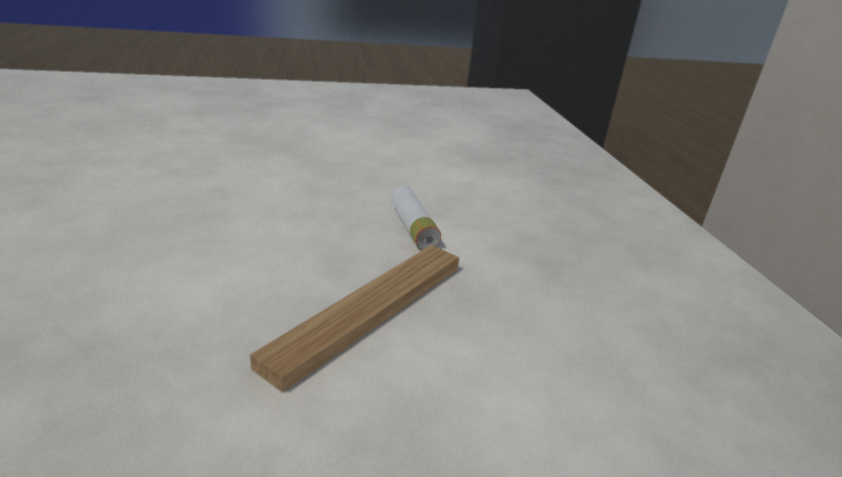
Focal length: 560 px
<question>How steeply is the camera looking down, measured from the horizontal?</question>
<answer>approximately 30 degrees</answer>
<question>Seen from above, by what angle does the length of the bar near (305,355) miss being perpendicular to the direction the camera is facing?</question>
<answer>approximately 53 degrees</answer>
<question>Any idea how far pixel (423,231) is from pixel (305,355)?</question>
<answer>approximately 103mm</answer>
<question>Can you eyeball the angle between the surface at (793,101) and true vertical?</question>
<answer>approximately 0 degrees</answer>
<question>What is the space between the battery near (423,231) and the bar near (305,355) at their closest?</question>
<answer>approximately 5mm</answer>
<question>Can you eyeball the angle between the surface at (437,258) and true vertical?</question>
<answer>approximately 90 degrees</answer>
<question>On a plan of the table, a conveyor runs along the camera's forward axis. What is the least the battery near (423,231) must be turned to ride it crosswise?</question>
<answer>approximately 73 degrees</answer>
